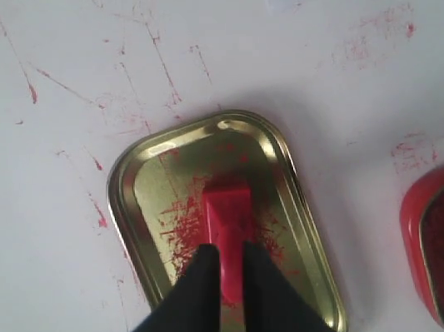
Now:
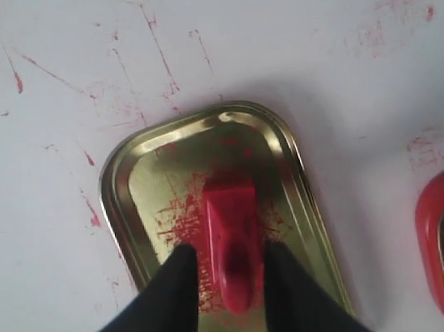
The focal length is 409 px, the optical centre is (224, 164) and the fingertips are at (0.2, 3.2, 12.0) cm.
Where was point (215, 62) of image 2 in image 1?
[214, 75]
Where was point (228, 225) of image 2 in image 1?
[226, 226]
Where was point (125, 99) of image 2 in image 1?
[131, 108]
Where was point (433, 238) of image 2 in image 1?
[415, 236]
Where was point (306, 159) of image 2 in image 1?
[297, 163]
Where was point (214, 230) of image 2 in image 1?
[213, 230]
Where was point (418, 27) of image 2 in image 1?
[400, 43]
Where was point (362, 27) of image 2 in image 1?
[348, 42]
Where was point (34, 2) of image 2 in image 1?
[48, 20]
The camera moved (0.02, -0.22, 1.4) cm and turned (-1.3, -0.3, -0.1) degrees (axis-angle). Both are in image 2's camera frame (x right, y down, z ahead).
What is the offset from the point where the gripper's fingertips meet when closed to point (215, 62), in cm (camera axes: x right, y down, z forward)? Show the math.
In image 1: (214, 75)
Lens distortion: small
Corrected for the turn = (214, 75) rotated by (1.3, 0.3, 0.1) degrees = (216, 65)
Disparity in y = 65 − 62 = 3 px, too small to triangulate
Depth ≈ 17.2 cm
Right of the camera = (x − centre x) × depth / focal length = (215 − 224) × 17.2 / 409 = -0.4 cm
Down from the camera = (y − centre y) × depth / focal length = (62 − 164) × 17.2 / 409 = -4.3 cm
From the fingertips = (right, down, depth) − fingertips = (-0.4, -4.3, 17.2) − (0.2, 3.2, 12.0) = (-0.6, -7.5, 5.2) cm
Is that point where the fingertips would close? no
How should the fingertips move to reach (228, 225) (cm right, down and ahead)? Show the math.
In image 1: (226, 226)
Lens distortion: small, but the point shifts too little to triangulate reliably
Depth ≈ 14.8 cm
Right of the camera = (x − centre x) × depth / focal length = (228 − 224) × 14.8 / 409 = 0.1 cm
Down from the camera = (y − centre y) × depth / focal length = (225 − 164) × 14.8 / 409 = 2.2 cm
From the fingertips = (right, down, depth) − fingertips = (0.1, 2.2, 14.8) − (0.2, 3.2, 12.0) = (-0.1, -1.0, 2.8) cm
Is that point where the fingertips would close? no
